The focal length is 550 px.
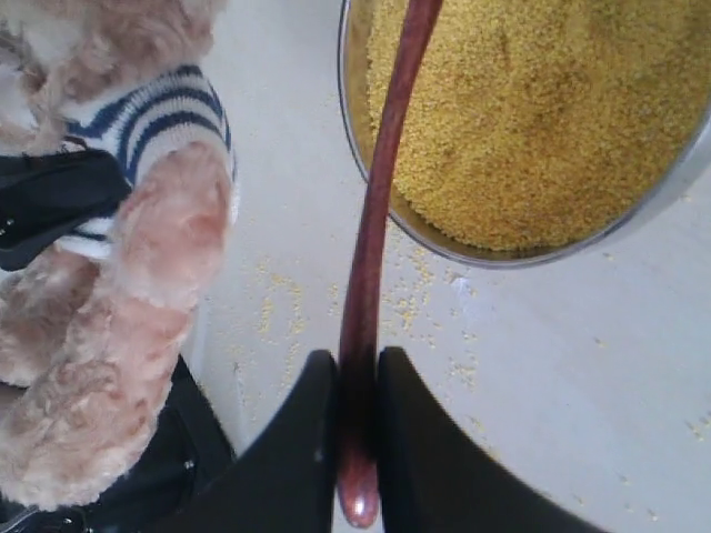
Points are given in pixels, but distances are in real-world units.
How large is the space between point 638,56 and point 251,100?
1.038 ft

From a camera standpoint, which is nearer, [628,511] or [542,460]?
[628,511]

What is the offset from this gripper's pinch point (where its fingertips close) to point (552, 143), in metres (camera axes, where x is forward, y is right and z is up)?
(0.053, 0.063, 0.064)

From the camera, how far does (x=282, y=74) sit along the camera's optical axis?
0.379 m

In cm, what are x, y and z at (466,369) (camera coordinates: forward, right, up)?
(26.8, 5.5, -6.1)

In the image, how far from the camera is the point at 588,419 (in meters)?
0.219

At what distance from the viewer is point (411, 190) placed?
20.7 centimetres

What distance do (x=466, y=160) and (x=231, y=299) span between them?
328 millimetres

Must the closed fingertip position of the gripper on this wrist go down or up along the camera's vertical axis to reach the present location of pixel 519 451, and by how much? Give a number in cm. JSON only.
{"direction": "down", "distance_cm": 6.1}

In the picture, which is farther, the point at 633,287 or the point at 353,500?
the point at 633,287

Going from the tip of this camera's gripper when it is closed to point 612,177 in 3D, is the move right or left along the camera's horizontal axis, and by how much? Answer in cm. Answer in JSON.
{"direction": "right", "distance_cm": 7.3}

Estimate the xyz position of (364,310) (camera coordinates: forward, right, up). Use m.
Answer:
(0.113, 0.002, -0.014)

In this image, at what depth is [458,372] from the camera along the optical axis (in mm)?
272

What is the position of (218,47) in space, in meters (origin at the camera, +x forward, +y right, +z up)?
(0.456, -0.112, 0.164)

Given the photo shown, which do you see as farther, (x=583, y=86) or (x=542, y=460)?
(x=542, y=460)

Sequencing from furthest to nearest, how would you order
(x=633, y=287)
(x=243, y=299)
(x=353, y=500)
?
(x=243, y=299)
(x=633, y=287)
(x=353, y=500)

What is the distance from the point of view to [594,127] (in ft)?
0.524

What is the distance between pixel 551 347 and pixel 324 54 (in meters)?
0.217

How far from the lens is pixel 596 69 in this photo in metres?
0.159

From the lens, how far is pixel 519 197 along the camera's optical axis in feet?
0.578

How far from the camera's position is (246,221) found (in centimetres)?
44.2

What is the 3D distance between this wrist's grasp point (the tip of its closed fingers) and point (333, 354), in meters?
0.240

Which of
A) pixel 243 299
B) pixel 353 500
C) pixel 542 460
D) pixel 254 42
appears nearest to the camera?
pixel 353 500

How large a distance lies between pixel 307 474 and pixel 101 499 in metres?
0.479

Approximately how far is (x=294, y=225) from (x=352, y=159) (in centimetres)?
8.1

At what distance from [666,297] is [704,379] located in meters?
0.029

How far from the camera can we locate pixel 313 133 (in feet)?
1.160
